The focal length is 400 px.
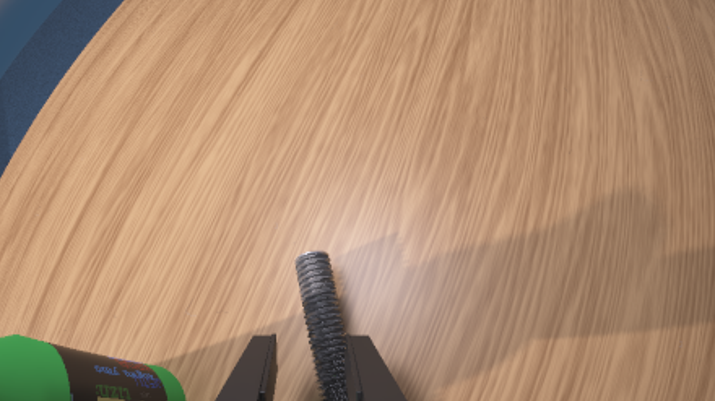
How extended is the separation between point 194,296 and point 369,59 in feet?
0.562

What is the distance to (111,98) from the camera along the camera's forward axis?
29.4 centimetres

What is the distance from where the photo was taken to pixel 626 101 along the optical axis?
0.591 ft

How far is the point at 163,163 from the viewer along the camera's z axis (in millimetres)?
237

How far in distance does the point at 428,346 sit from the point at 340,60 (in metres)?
0.175

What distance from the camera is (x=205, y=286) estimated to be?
7.46 inches

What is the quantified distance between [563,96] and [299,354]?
18.7cm

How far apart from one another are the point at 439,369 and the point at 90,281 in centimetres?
21.5

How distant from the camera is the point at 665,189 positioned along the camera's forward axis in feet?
0.509

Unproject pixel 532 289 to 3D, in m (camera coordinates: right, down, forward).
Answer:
(0.075, 0.037, 0.154)

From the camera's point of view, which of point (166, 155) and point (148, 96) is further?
point (148, 96)

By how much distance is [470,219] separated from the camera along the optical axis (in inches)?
6.86

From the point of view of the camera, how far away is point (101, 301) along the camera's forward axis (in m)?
0.201

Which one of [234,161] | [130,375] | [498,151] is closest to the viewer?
[130,375]

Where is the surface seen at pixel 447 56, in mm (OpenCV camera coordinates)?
(55, -85, 220)

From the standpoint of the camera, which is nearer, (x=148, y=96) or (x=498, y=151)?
(x=498, y=151)

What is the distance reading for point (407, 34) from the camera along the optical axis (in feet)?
0.774

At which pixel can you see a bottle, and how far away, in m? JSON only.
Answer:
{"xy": [47, 396], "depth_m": 0.089}

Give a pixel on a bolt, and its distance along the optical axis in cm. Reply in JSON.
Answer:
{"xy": [330, 370], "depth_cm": 13.9}
